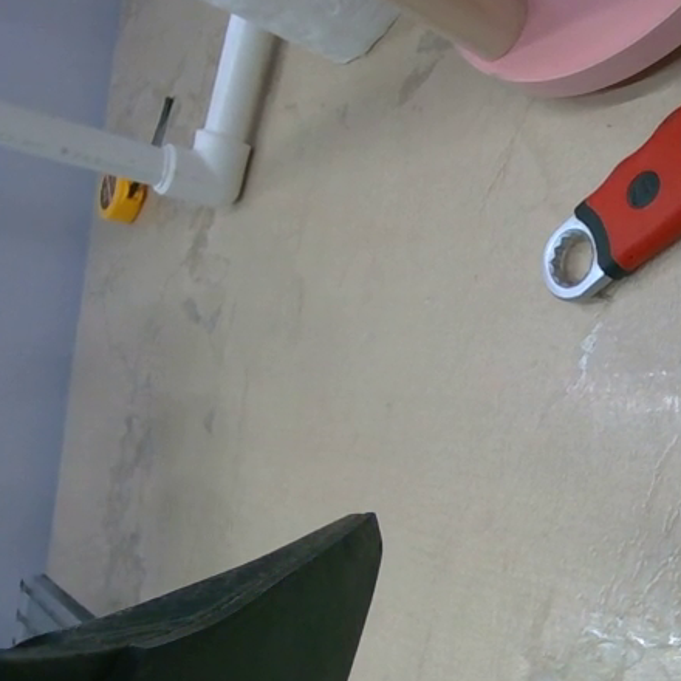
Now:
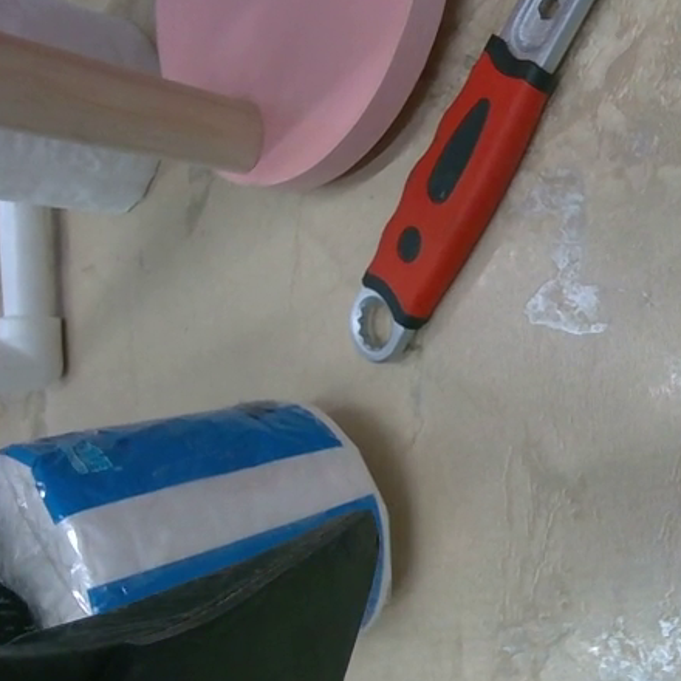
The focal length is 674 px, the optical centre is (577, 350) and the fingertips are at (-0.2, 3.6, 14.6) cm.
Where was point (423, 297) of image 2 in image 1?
[637, 250]
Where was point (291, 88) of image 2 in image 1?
out of view
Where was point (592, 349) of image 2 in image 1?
out of view
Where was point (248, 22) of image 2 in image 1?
out of view
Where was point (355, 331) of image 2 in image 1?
[546, 259]
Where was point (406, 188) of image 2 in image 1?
[659, 128]
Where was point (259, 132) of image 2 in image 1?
[520, 22]
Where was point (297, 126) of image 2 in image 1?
[565, 28]
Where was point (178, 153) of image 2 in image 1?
[434, 20]
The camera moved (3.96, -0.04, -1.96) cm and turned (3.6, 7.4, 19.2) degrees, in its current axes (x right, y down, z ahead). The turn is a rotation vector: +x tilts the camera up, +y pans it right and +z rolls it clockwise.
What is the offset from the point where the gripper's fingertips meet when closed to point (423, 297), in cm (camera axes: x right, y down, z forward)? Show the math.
In image 1: (637, 250)
Lens distortion: small
Corrected for the turn = (637, 250) rotated by (-3.6, -7.4, -19.2) degrees = (522, 293)
Shift in x = 522 - 423 = 99 px
Pixels from centre = 522 - 577 = -55 px
Depth = (focal length × move right - pixels from centre × move ahead) / shift = (674 × 3.96 - (-55) × (-1.96)) / 99 = (2669.04 - 107.8) / 99 = 2561.24 / 99 = 25.9 cm
Right of the camera = (x - centre x) × depth / focal length = (423 - 577) × 25.9 / 674 = -5.9 cm
Down from the camera = (y - centre y) × depth / focal length = (297 - 350) × 25.9 / 674 = -2.0 cm
Offset = (right, down, depth) - fingertips = (-5.9, -2.0, 25.9) - (-0.2, 3.6, 14.6) = (-5.7, -5.6, 11.3) cm
Would closing now pinch that exact spot? no
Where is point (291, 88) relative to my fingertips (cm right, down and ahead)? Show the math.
In image 1: out of view, so can't triangulate
Estimated depth ≈ 26.5 cm
Right of the camera = (x - centre x) × depth / focal length = (291 - 577) × 26.5 / 674 = -11.2 cm
Down from the camera = (y - centre y) × depth / focal length = (88 - 350) × 26.5 / 674 = -10.3 cm
Offset = (right, down, depth) - fingertips = (-11.2, -10.3, 26.5) - (-0.2, 3.6, 14.6) = (-11.0, -13.9, 11.9) cm
Would closing now pinch that exact spot? no
